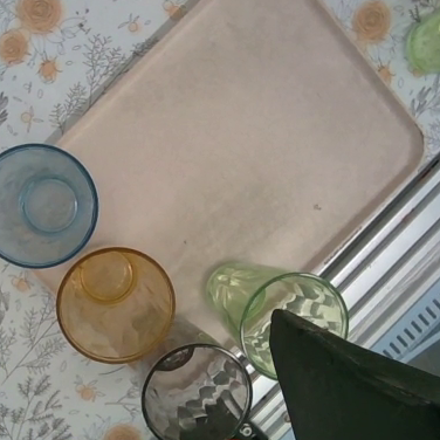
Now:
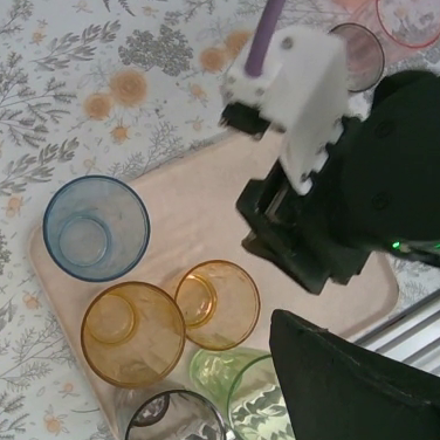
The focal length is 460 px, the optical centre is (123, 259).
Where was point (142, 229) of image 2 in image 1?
[88, 190]
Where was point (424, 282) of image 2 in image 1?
out of view
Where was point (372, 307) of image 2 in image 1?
[396, 165]
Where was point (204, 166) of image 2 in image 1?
[155, 72]
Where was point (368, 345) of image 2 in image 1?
[400, 209]
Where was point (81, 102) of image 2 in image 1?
out of view
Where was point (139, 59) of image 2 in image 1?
out of view
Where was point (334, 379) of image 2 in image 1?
on the gripper
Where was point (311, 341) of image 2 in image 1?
on the gripper
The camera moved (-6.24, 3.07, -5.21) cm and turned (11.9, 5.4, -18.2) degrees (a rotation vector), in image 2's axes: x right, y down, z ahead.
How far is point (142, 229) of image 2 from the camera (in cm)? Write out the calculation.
In image 1: (88, 190)
Lens distortion: small
Corrected for the turn = (88, 190) rotated by (-11.9, -5.4, 18.2) degrees = (54, 270)
Shift in x = 54 - 142 = -88 px
Pixels from centre = 54 - 123 = -69 px
Depth = (focal length * move right - pixels from centre * move ahead) / shift = (460 * (-6.24) - (-69) * (-5.21)) / (-88) = (-2870.4 - 359.49) / (-88) = -3229.89 / (-88) = 36.7 cm
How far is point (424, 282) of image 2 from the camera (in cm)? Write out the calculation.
In image 1: out of view, so can't triangulate
Depth: about 56.6 cm
